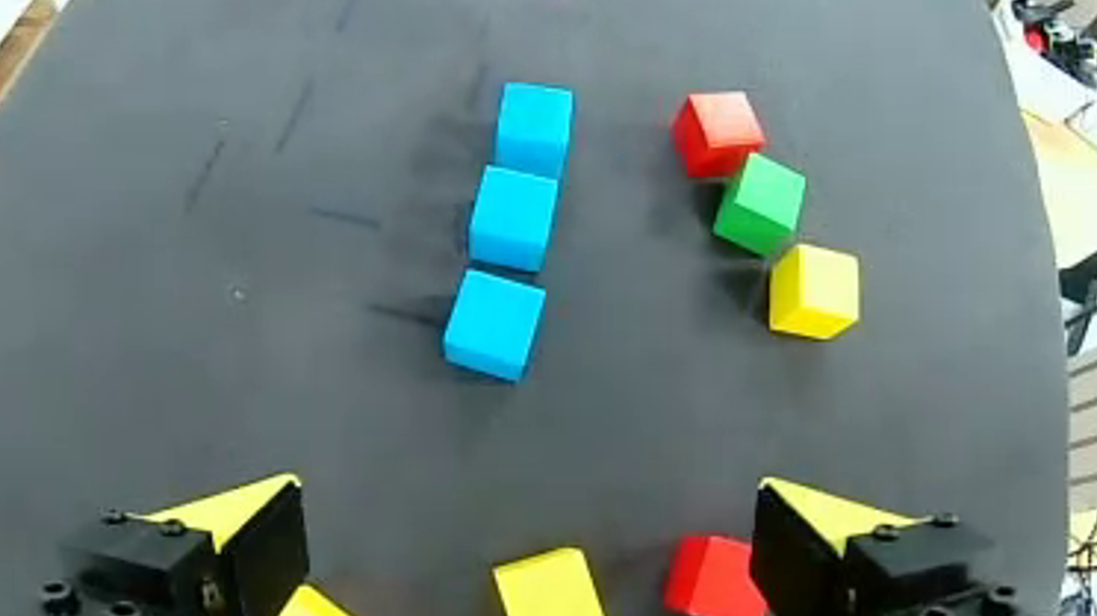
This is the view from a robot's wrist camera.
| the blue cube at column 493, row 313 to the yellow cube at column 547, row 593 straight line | 0.101 m |
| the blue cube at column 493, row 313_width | 0.030 m |
